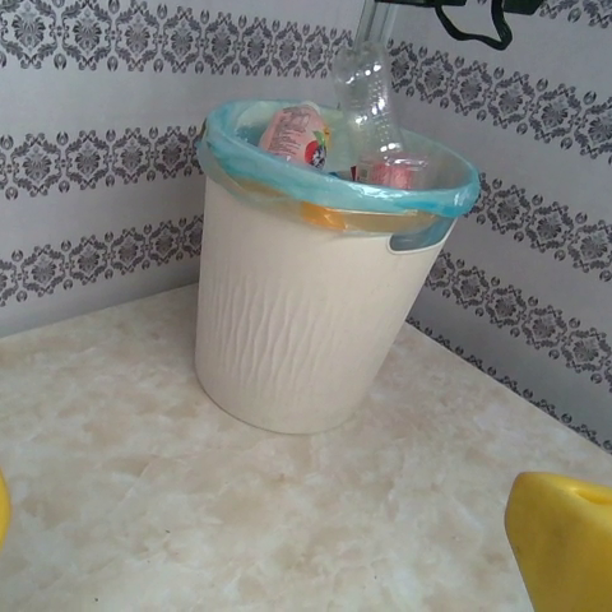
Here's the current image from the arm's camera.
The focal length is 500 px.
Which of the pink-labelled bottle located at [295, 129] and the cream-white bin located at [295, 318] has the smaller distance to the fingertips?
The cream-white bin.
